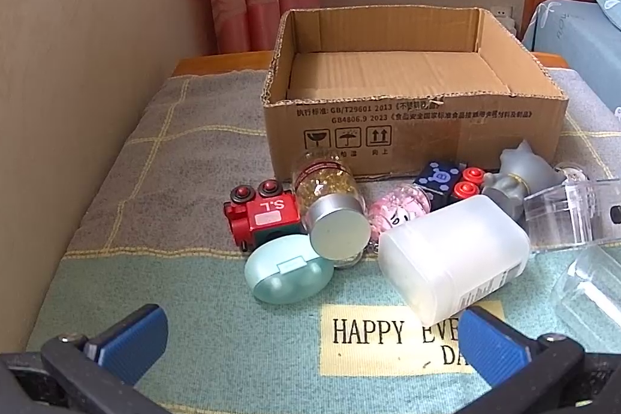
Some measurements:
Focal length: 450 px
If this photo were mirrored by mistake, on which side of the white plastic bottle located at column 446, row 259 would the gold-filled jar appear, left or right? right
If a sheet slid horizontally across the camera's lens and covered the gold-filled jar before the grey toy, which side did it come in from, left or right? left
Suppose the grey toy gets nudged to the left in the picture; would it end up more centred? yes
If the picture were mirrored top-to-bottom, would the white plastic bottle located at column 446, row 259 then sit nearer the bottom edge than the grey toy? no
